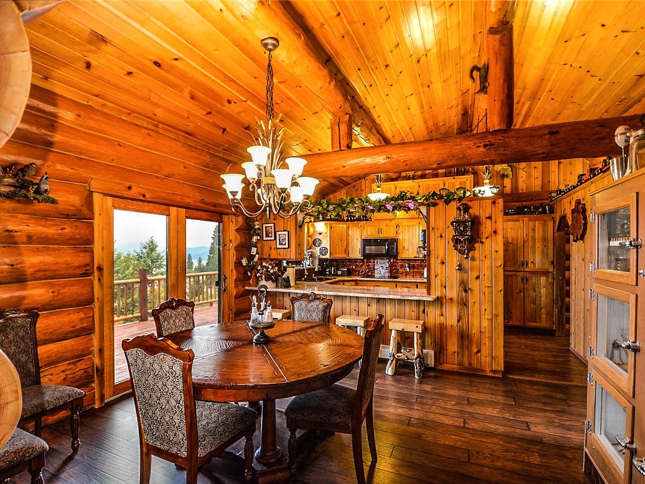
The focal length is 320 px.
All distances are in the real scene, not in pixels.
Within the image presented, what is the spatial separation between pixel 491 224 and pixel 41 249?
466 centimetres

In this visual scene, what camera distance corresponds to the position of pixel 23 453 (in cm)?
175

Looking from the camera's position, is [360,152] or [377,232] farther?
[377,232]

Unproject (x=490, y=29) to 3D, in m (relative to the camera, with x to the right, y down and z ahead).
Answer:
(1.48, -1.87, 2.81)

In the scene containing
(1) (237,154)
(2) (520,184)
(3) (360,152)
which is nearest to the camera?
(3) (360,152)

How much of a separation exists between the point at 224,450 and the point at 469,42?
4.00 meters

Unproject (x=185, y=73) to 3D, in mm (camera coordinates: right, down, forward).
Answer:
(-1222, -1503, 2887)

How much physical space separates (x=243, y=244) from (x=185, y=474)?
356cm

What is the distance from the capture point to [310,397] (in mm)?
2284

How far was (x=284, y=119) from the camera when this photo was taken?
403 centimetres

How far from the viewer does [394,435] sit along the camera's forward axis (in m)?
2.62

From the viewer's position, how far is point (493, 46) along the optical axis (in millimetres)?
2940

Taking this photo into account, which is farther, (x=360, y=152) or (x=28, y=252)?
(x=360, y=152)

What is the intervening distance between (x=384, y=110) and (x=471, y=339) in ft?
10.5

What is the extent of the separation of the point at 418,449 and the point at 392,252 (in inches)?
183

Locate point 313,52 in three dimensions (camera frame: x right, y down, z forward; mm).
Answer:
(-77, -1667, 2843)

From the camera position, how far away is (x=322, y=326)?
9.80 feet

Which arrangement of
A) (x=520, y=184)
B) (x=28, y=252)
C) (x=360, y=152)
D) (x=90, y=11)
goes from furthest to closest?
(x=520, y=184) → (x=360, y=152) → (x=28, y=252) → (x=90, y=11)

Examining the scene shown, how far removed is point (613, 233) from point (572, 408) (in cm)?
204

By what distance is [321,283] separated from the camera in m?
5.74

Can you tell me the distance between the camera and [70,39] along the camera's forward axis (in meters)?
2.31

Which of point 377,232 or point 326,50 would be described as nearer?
point 326,50

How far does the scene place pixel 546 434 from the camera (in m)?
2.62
